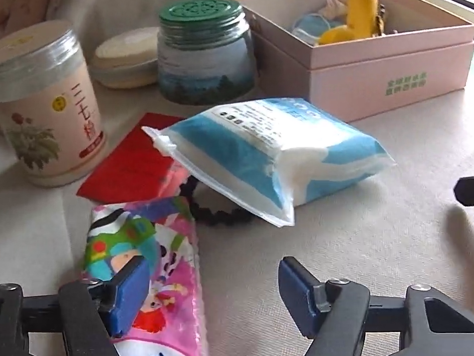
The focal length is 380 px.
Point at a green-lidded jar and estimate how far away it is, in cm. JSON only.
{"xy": [205, 54], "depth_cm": 26.2}
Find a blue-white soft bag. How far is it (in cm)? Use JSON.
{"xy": [275, 154], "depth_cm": 17.4}
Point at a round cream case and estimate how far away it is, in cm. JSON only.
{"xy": [125, 57], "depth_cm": 32.1}
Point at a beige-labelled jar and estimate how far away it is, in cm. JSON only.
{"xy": [45, 104], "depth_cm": 21.7}
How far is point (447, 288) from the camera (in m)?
0.162
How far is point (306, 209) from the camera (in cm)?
21.7
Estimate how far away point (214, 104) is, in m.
0.282
